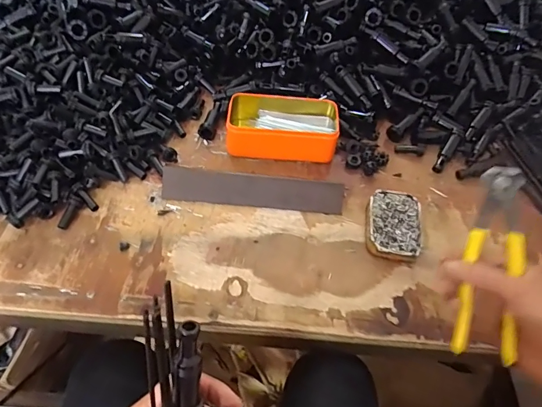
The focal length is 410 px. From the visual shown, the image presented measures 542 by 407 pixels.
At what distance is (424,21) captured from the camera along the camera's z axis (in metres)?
0.62

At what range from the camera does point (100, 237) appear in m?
0.46

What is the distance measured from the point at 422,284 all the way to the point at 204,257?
0.788 ft

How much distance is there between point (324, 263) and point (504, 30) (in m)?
0.47

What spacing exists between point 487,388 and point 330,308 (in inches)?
29.40

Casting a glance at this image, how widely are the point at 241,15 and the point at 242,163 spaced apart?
25.2cm

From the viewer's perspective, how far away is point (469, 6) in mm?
627

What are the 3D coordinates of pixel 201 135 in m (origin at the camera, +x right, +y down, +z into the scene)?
(-0.094, -0.092, 0.558)

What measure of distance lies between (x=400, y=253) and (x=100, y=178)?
36.2 centimetres

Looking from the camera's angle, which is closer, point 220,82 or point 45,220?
point 45,220

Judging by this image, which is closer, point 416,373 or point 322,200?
point 322,200

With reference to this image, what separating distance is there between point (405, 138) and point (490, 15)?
24.5 centimetres

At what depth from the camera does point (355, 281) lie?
1.486 ft

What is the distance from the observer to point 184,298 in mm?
426

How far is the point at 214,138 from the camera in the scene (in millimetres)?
564

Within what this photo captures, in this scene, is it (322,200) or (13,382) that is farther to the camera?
(13,382)

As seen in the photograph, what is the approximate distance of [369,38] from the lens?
24.14 inches

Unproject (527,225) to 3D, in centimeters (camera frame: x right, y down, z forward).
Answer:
(31.5, 2.7, 51.0)

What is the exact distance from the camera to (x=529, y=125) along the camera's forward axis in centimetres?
58.5

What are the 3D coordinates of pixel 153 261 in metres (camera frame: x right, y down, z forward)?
(-0.127, 0.063, 0.449)

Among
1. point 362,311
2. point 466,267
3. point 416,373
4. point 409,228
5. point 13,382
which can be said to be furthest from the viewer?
point 416,373

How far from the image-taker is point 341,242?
0.48 meters

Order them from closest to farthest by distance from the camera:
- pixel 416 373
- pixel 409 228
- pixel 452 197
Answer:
pixel 409 228 < pixel 452 197 < pixel 416 373
